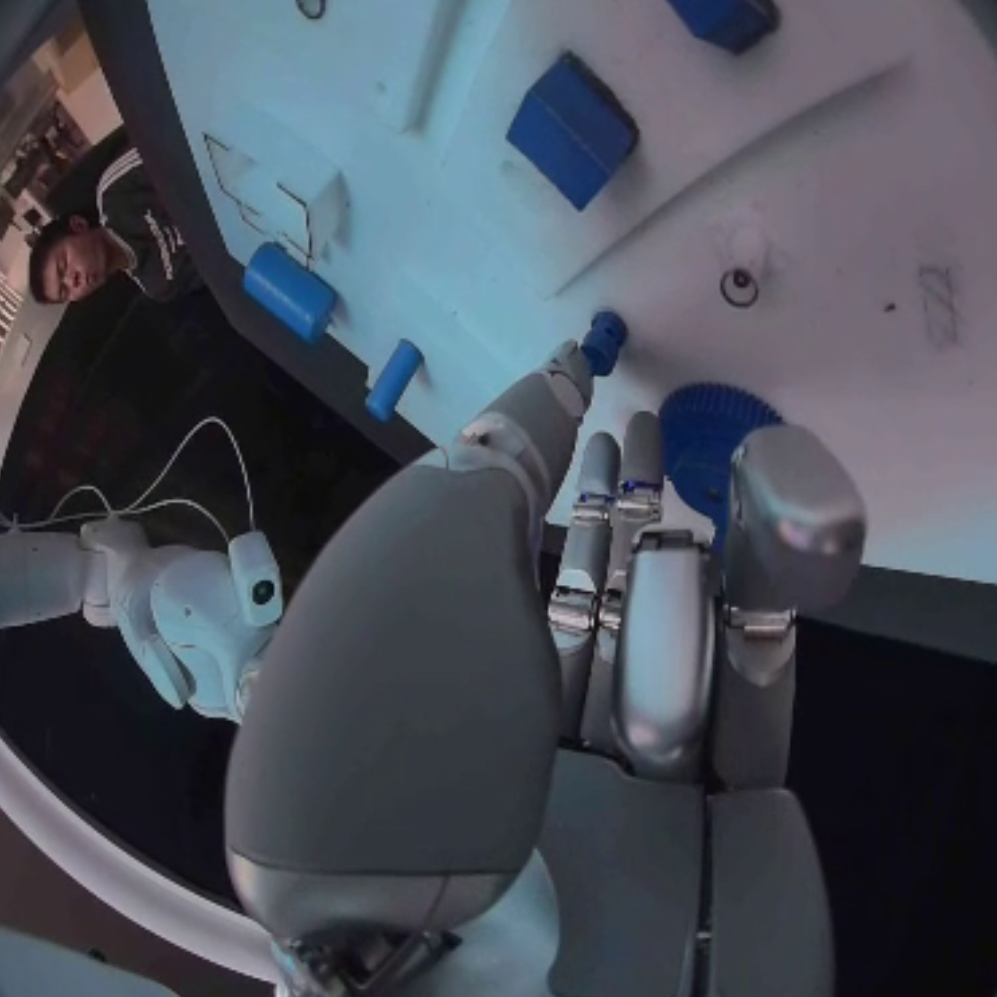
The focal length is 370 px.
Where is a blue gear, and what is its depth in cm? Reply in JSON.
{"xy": [718, 450], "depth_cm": 11.6}
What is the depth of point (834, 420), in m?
0.087
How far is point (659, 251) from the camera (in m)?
0.087
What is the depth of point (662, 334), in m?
0.110
